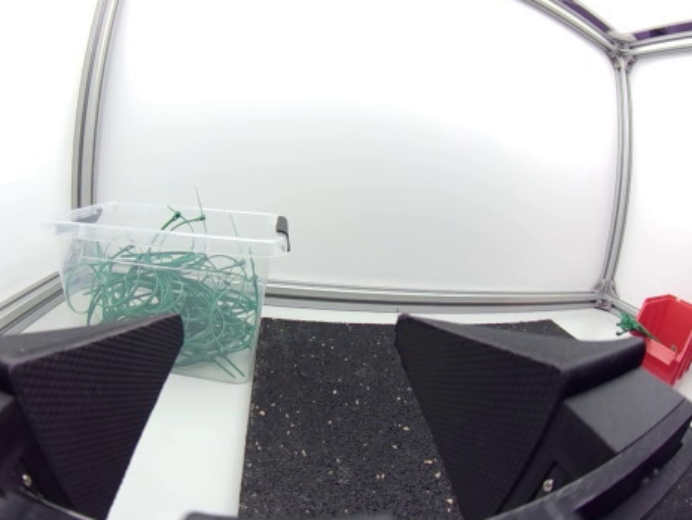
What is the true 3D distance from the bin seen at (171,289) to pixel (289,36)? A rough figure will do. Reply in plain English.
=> Estimated: 50 cm.
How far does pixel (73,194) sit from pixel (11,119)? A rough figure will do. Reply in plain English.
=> They're about 22 cm apart.
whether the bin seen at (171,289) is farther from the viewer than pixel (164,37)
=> No
